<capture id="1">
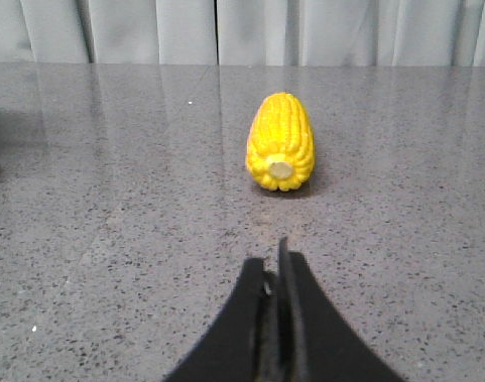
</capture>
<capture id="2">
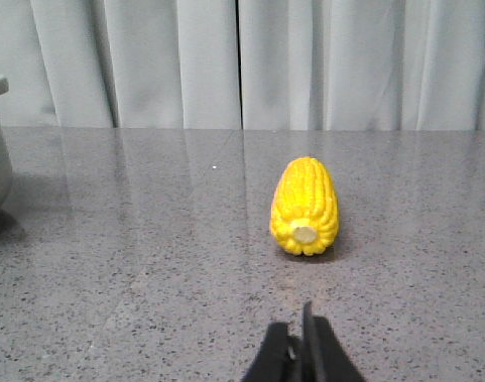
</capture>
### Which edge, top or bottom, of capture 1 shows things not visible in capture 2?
Bottom.

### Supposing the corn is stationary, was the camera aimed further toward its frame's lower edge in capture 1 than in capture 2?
Yes.

